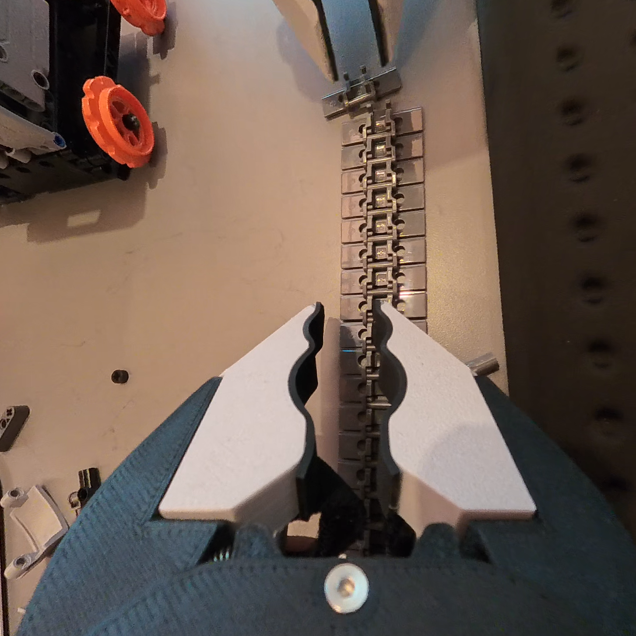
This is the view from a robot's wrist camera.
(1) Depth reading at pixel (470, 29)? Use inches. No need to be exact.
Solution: 7 inches
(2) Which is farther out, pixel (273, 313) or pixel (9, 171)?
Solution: Pixel (9, 171)
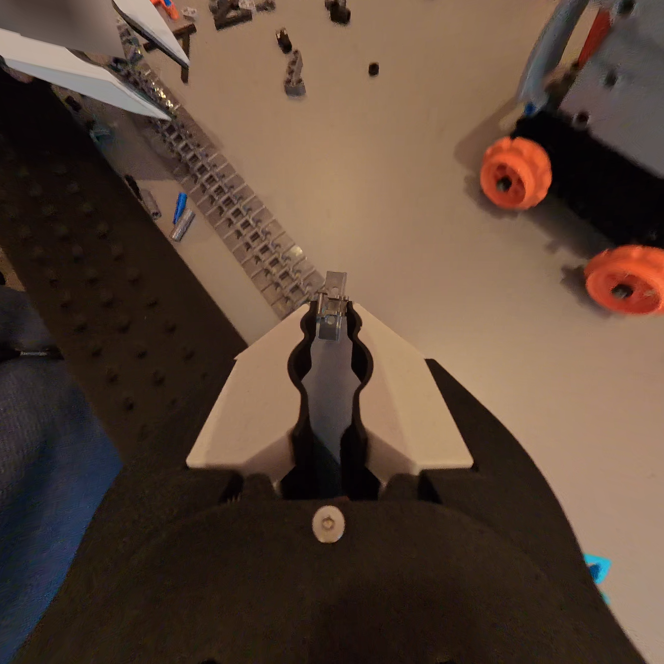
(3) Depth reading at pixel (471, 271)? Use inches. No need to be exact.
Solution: 7 inches
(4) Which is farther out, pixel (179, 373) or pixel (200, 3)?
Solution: Pixel (200, 3)
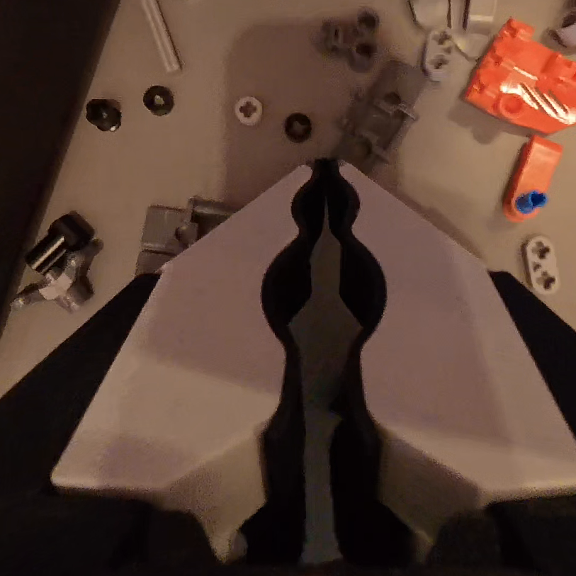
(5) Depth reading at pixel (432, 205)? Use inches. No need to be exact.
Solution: 6 inches
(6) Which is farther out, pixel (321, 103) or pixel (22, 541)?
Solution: Pixel (321, 103)
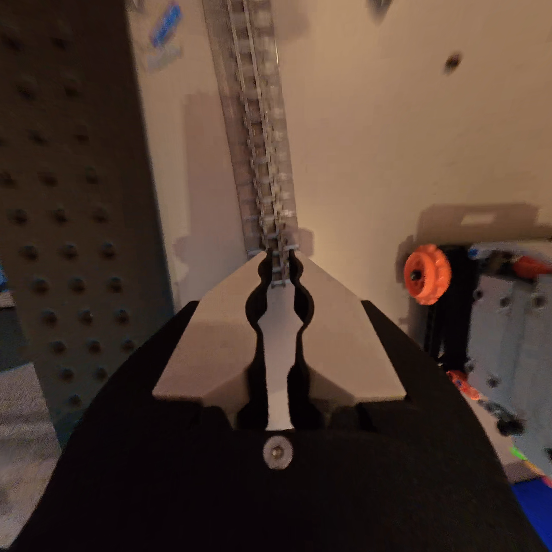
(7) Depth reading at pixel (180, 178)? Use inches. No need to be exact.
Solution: 7 inches
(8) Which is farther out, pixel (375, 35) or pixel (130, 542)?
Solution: Pixel (375, 35)
